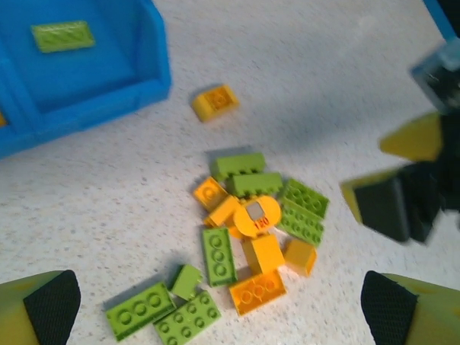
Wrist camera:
Operator: To drag the divider at column 3, row 87 toward the centre of the photo, which way should it be pulled, right or left?
1) right 2) left
Robot: 1
Operator: In the camera's view, which direction should the gripper travel to get farther from the divider at column 3, row 87, left or right?
1) right 2) left
Robot: 1
